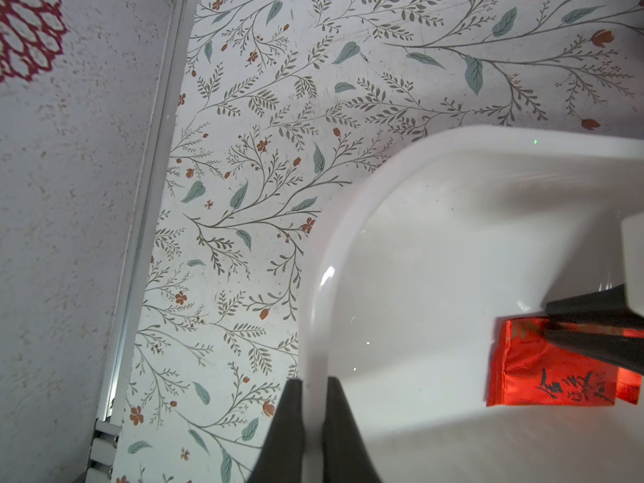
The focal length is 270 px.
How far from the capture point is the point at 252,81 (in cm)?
32.6

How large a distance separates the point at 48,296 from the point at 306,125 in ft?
1.118

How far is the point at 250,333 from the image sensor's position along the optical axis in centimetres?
27.6

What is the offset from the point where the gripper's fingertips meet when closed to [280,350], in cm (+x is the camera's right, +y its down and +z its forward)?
(-4.1, 5.0, 16.8)

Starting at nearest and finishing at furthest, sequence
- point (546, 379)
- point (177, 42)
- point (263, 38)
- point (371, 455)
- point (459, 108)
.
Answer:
1. point (371, 455)
2. point (546, 379)
3. point (459, 108)
4. point (263, 38)
5. point (177, 42)

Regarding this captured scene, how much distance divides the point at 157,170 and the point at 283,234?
0.712 feet

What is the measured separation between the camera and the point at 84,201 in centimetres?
32.9

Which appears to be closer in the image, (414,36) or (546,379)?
(546,379)

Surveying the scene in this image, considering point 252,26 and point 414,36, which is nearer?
point 414,36

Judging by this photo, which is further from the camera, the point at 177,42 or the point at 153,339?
the point at 177,42

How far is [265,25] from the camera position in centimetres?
33.5

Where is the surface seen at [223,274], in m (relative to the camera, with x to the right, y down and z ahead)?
(-0.108, 0.033, 0.295)

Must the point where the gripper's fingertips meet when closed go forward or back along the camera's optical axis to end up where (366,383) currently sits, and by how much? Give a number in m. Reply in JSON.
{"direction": "forward", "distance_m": 0.055}

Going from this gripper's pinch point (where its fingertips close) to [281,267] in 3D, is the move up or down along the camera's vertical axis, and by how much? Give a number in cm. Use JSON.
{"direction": "up", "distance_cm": 2.5}

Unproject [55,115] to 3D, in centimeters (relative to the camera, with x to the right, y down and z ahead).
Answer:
(-28.8, -12.8, 29.1)

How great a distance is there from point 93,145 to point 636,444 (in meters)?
0.537

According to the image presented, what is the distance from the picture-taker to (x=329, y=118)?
0.947 feet

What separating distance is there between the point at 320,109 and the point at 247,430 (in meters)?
0.313

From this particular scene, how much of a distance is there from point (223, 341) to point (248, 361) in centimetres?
3.5

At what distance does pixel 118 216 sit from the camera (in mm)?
367

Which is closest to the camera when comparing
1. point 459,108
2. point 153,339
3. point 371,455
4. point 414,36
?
point 371,455

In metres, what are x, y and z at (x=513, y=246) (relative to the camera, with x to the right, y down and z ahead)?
(0.110, 0.003, 0.156)

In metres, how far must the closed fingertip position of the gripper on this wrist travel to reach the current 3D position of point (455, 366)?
0.106

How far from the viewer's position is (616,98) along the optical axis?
22.0 centimetres

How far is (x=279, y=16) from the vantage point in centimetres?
33.1

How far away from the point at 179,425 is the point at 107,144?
32.7cm

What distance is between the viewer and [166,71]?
400 mm
